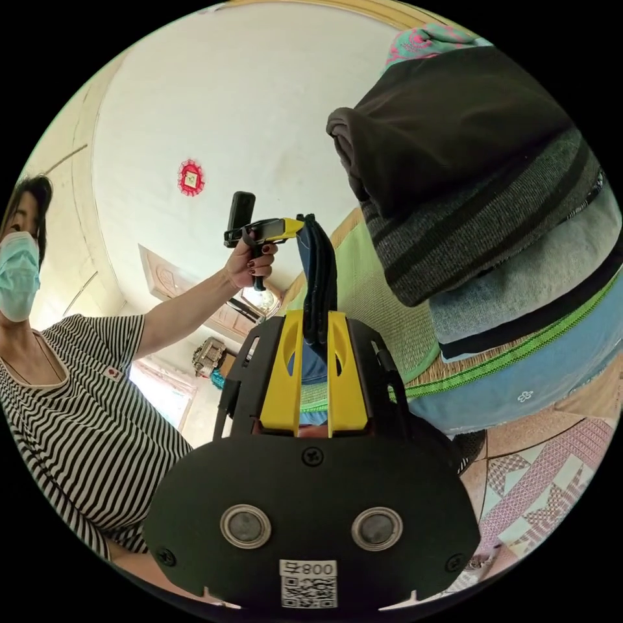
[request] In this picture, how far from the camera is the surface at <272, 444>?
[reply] The surface at <272, 444> appears at a camera distance of 4.7 cm.
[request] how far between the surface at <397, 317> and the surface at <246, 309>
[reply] The surface at <246, 309> lies at a distance from the surface at <397, 317> of about 175.9 cm.
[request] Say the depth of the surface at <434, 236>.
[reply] The depth of the surface at <434, 236> is 9.3 cm.
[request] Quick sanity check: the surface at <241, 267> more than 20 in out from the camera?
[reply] no
